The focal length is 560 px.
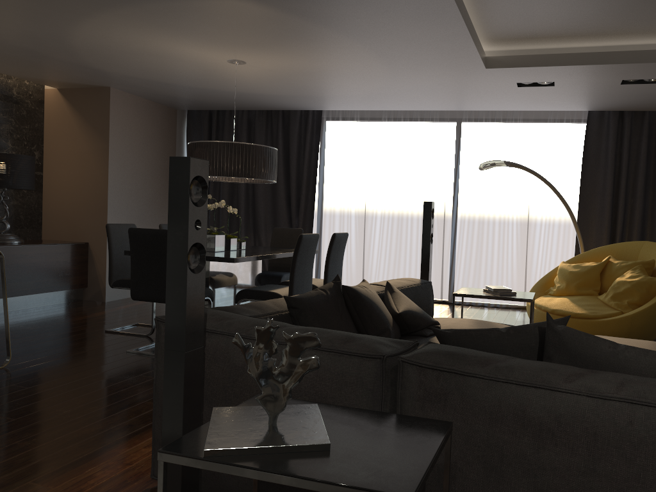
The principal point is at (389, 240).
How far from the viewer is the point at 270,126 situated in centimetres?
787

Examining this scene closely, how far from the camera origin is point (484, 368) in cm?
170

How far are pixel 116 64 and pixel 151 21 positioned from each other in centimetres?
157

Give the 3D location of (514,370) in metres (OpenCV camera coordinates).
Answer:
(0.37, 0.38, 1.66)

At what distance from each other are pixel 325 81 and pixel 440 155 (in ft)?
7.51

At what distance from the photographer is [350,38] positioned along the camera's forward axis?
173 inches

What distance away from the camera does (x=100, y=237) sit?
6.60 meters

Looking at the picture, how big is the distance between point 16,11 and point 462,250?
534 centimetres

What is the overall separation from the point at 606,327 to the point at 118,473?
3.73 m

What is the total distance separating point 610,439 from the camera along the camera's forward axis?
1.47 metres

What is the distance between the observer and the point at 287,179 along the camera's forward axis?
787 centimetres

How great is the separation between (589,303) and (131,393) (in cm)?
373

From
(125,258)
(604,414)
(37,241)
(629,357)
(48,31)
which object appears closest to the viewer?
(604,414)

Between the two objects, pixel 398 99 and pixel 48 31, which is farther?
pixel 398 99

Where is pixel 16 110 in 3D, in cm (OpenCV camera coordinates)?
(-427, -149, 645)

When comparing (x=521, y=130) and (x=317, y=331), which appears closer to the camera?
(x=317, y=331)

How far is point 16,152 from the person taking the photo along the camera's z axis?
6.48m

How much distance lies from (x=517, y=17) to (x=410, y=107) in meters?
2.78

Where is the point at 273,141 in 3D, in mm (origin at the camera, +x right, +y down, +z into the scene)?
(-1609, -1366, 7814)

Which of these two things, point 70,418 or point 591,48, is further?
point 591,48

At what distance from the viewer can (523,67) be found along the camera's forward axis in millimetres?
4982

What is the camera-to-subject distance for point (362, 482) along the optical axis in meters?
1.17

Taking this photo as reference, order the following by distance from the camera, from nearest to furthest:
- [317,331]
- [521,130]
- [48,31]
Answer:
1. [317,331]
2. [48,31]
3. [521,130]
